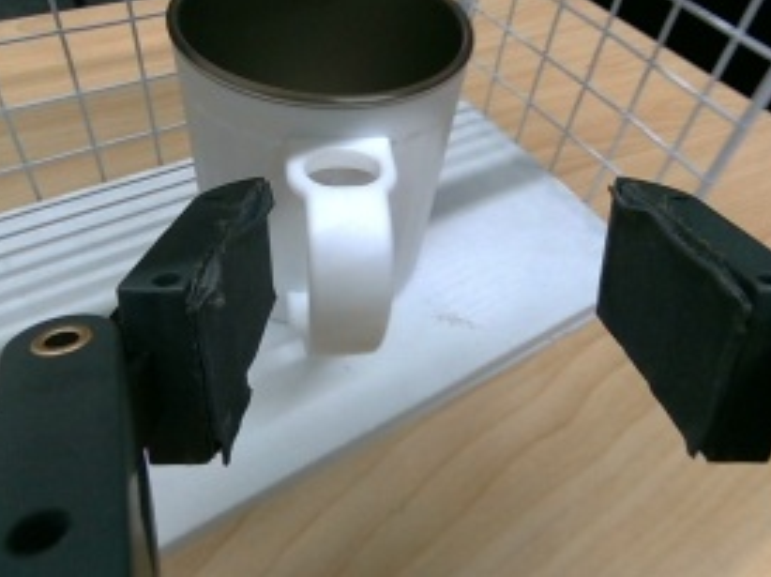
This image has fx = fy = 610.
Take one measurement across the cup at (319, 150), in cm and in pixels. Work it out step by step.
Real span ≈ 7.7 cm
Opposite edges: (188, 117), (438, 180)
Span in the image = √((438 - 188)² + (180 - 117)²) = 258 px
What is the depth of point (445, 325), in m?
0.229
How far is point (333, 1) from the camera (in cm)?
21.1
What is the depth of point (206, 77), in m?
0.153
